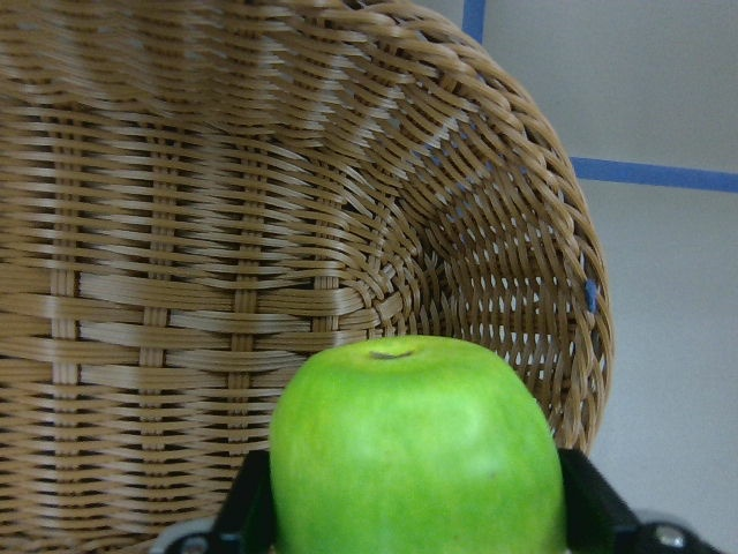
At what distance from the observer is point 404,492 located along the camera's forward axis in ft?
0.410

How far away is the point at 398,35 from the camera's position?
16.6cm

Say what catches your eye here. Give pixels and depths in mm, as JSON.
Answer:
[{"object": "green apple", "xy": [414, 451], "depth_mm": 128}]

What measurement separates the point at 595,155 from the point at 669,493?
0.195 metres

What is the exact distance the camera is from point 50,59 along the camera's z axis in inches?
7.18

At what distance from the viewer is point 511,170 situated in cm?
18.9

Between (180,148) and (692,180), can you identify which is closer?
(180,148)

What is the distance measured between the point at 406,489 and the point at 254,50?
146 millimetres

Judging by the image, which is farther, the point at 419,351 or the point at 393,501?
the point at 419,351

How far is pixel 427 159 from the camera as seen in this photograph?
0.208 metres

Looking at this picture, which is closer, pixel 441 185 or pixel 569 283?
pixel 569 283

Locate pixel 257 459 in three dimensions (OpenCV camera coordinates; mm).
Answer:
(-30, 49, 144)

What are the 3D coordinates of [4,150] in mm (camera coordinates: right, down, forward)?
(-134, -46, 195)

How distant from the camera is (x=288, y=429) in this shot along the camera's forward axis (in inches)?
5.60

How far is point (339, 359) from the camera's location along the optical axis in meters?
0.159

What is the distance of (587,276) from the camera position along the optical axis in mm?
191

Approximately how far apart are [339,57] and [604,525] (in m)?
0.155

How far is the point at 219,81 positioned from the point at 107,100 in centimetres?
4.5
